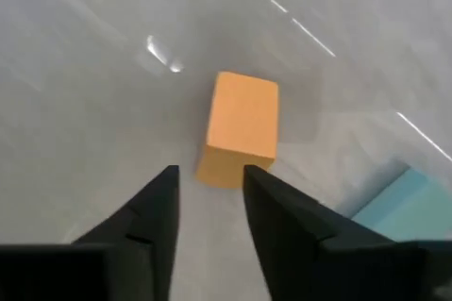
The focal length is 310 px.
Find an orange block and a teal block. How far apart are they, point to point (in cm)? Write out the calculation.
Orange block: pixel (241, 126), depth ≈ 13.1 cm
Teal block: pixel (409, 201), depth ≈ 14.6 cm
Offset across the image ≈ 9.1 cm
Depth offset = 14.6 − 13.1 = 1.5 cm
Distance = √(offset across the image² + depth offset²) = √(9.1² + 1.5²) = 9.2 cm
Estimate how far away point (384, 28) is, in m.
0.139
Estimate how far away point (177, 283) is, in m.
0.187
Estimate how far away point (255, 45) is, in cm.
14.6
